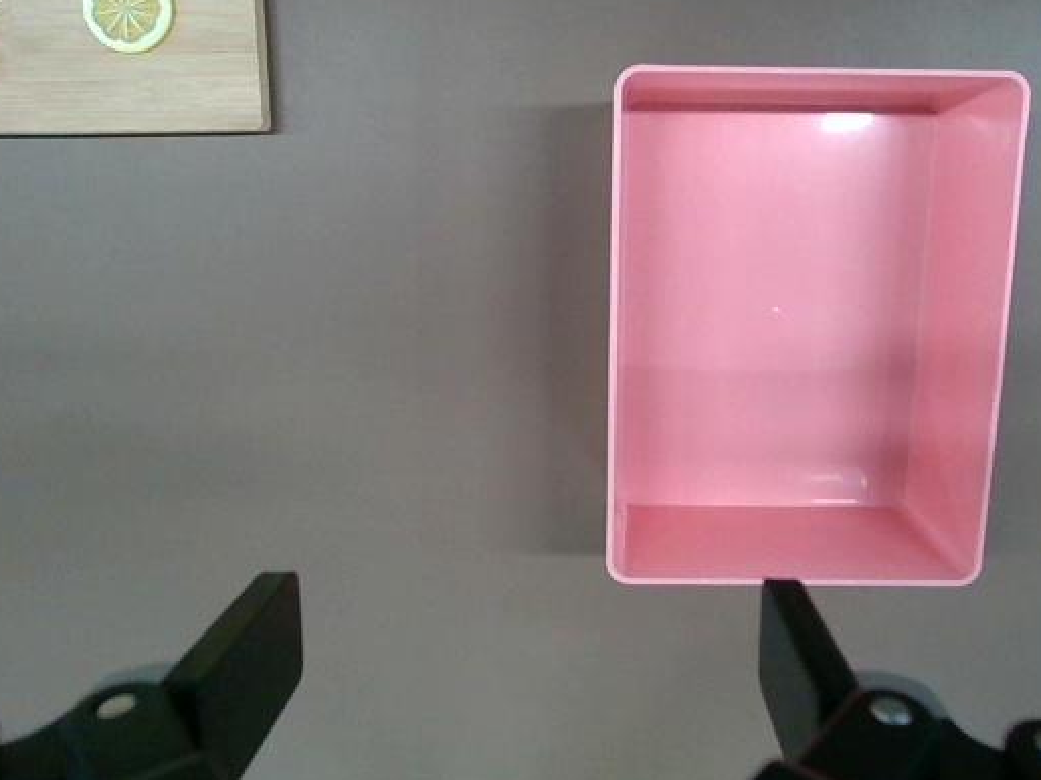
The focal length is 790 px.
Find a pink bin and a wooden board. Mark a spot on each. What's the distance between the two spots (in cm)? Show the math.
Pink bin: pixel (815, 219), depth ≈ 56.3 cm
Wooden board: pixel (55, 81), depth ≈ 53.7 cm
Gap across the image ≈ 54.1 cm
Depth gap = 56.3 - 53.7 = 2.6 cm
Distance = √(gap across the image² + depth gap²) = √(54.1² + 2.6²) = 54.2 cm
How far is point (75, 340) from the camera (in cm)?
57.7
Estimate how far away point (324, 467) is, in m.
0.593
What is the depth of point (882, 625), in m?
0.613
